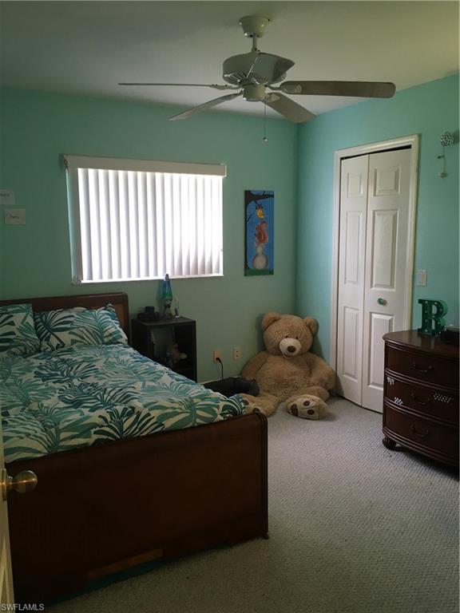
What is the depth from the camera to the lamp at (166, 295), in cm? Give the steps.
Edges: (166, 273), (166, 317)
Physical size across the line of sight ≈ 35.4 cm
Apparent size = 317 - 273 = 44 px
Focal length ≈ 510 px
Depth = focal length · physical size / apparent size = 510 · 35.4 / 44 = 410.3 cm
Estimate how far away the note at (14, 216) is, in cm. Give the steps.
Edges: (3, 217), (26, 217)
Physical size across the line of sight ≈ 16.0 cm
Apparent size = 26 - 3 = 23 px
Depth = focal length · physical size / apparent size = 510 · 16.0 / 23 = 354.8 cm
